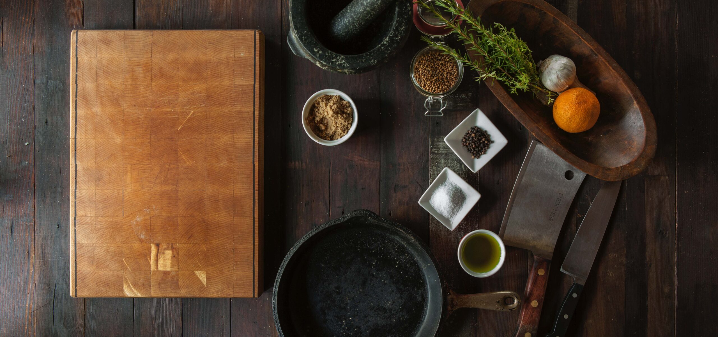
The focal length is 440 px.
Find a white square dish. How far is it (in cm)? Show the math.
Location: (465, 127)
Edges: (457, 155), (493, 125)
Size in the image = sqrt((493 - 457)^2 + (155 - 125)^2) = 47 px
Actual size: about 7.2 cm
Depth = focal length * actual size / size in the image = 440 * 7.2 / 47 = 67.4 cm
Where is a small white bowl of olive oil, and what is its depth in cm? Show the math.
Location: (481, 253)
Edges: (459, 264), (503, 242)
Size in the image = sqrt((503 - 459)^2 + (264 - 242)^2) = 49 px
Actual size: about 7.4 cm
Depth = focal length * actual size / size in the image = 440 * 7.4 / 49 = 66.4 cm
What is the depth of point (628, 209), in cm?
70.0
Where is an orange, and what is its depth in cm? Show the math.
Location: (576, 110)
Edges: (554, 119), (597, 100)
Size in the image = sqrt((597 - 554)^2 + (119 - 100)^2) = 47 px
Actual size: about 6.5 cm
Depth = focal length * actual size / size in the image = 440 * 6.5 / 47 = 60.9 cm
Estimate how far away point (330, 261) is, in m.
0.676
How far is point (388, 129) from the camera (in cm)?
69.6
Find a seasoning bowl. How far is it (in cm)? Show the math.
Location: (462, 186)
Edges: (423, 207), (475, 189)
Size in the image = sqrt((475 - 423)^2 + (207 - 189)^2) = 55 px
Actual size: about 8.4 cm
Depth = focal length * actual size / size in the image = 440 * 8.4 / 55 = 67.2 cm
